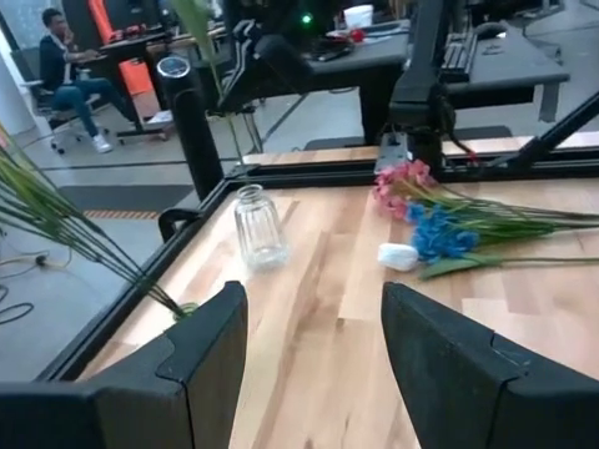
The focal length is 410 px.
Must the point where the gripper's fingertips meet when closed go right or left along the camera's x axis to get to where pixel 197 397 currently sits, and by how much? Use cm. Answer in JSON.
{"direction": "left", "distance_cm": 2.0}

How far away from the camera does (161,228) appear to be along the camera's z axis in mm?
691

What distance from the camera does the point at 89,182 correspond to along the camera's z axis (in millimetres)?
3503

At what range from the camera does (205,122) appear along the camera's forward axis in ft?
5.265

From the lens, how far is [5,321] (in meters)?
2.002

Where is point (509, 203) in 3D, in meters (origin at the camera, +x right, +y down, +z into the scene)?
(0.304, -0.030, 0.599)

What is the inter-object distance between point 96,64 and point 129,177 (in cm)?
131.9

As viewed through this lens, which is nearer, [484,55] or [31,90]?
[484,55]

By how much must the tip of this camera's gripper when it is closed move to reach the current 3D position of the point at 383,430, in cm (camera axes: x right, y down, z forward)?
(6.5, 15.3, 22.8)

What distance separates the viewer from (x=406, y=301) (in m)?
0.093

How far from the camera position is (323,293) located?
497 mm

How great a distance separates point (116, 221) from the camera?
2776mm

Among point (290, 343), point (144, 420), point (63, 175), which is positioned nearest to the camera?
point (144, 420)

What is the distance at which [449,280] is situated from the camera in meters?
0.483

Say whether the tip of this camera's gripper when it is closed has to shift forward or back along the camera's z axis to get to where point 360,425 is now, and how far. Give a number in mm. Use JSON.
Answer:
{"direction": "forward", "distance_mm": 235}

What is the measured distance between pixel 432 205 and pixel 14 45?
5489mm

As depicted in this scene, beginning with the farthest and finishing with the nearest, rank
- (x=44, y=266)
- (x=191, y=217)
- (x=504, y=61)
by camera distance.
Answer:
(x=44, y=266), (x=504, y=61), (x=191, y=217)

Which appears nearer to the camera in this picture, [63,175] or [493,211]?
[493,211]

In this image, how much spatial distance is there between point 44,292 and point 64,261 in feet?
0.996

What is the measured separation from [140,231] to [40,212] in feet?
8.012

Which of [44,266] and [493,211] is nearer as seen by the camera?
[493,211]

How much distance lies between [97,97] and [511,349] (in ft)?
16.188

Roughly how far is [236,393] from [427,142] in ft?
2.094

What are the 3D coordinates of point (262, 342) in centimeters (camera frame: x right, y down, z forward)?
(-4.1, 13.1, 44.5)

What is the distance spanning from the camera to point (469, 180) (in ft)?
2.209

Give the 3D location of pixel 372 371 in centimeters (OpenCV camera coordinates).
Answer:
(7.0, 14.1, 39.1)

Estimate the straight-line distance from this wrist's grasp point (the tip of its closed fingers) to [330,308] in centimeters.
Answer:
37.3
